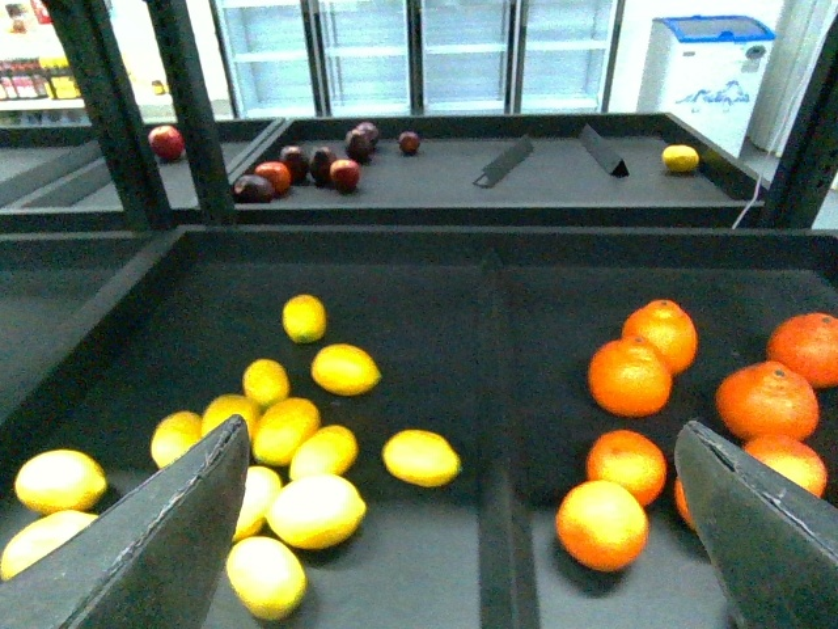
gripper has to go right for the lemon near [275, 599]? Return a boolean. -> False
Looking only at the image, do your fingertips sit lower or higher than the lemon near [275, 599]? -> Higher
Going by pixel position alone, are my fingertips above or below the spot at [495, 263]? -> Below
